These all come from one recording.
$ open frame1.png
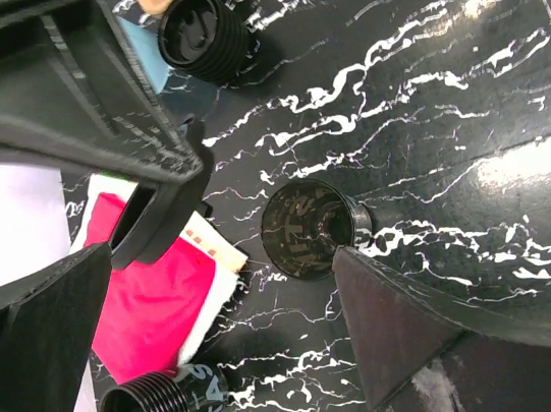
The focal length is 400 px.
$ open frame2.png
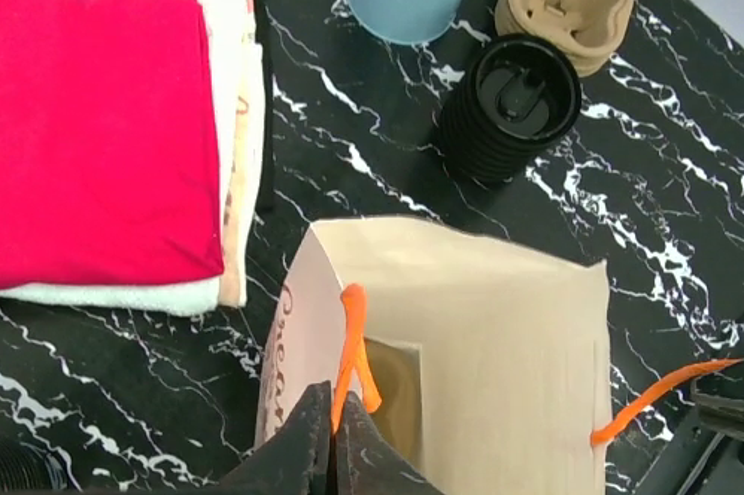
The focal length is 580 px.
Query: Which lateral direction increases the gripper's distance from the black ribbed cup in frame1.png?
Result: right
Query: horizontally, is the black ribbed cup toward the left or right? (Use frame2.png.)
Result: right
